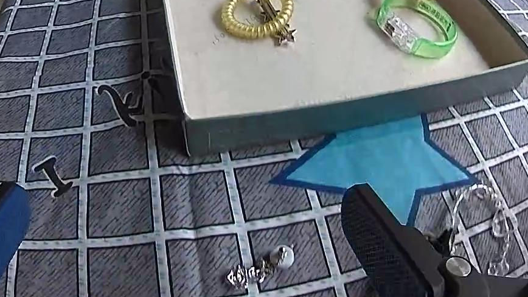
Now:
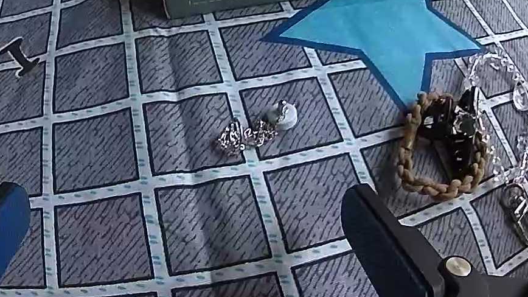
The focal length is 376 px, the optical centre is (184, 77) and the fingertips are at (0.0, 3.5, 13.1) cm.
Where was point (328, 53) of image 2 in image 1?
[327, 195]
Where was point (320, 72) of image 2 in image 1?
[318, 214]
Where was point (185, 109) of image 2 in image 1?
[201, 247]
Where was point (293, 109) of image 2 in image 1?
[291, 251]
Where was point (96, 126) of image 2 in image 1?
[125, 255]
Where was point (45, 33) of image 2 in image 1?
[77, 157]
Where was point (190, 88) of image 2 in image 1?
[206, 228]
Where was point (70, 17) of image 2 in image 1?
[100, 143]
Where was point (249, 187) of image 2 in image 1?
out of view
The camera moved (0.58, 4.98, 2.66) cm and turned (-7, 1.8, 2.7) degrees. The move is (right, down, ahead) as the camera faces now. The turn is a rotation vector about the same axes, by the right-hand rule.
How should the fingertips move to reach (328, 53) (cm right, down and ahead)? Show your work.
In image 1: (327, 195)
Lens distortion: too large to triangulate
Depth by eye ≈ 17.5 cm
Right of the camera ≈ 7.0 cm
Down from the camera ≈ -1.2 cm
Offset = (right, down, depth) − fingertips = (7.0, -1.2, 17.5) − (0.0, 3.5, 13.1) = (7.0, -4.7, 4.4) cm
Between the fingers? no
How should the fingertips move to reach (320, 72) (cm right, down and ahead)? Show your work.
In image 1: (318, 214)
Lens distortion: too large to triangulate
Depth by eye ≈ 16.8 cm
Right of the camera ≈ 6.3 cm
Down from the camera ≈ -0.2 cm
Offset = (right, down, depth) − fingertips = (6.3, -0.2, 16.8) − (0.0, 3.5, 13.1) = (6.3, -3.7, 3.7) cm
Between the fingers? no
